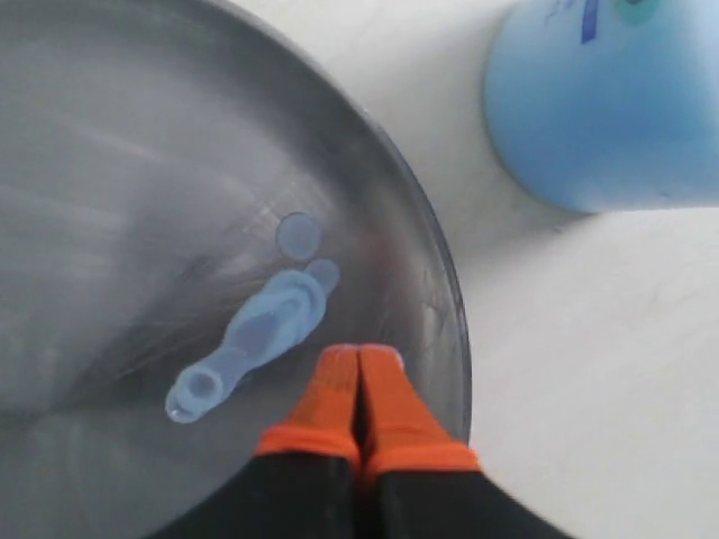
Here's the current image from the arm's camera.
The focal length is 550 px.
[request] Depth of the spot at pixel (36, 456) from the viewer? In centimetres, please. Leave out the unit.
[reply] 16.5
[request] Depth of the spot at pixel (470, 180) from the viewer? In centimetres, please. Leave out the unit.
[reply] 20.4
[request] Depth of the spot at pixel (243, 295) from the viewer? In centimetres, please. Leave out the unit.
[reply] 18.1
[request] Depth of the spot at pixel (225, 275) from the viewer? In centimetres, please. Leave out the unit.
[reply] 17.9
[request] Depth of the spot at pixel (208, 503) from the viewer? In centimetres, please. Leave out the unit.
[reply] 6.4
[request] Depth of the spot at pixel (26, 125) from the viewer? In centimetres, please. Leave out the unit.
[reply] 16.3
